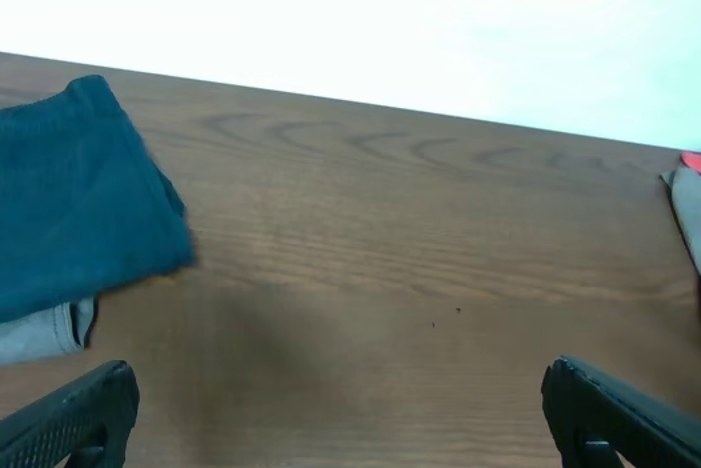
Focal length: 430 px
1. Estimate how far the navy cloth at (49, 208) sits to the left or right of the gripper tips. In centimeters, please. Spell it out.
twenty-four centimetres left
2. Would the hand remain short of the navy cloth at (49, 208) following a 52 centimetres forward move along its axis? Return a boolean.
false
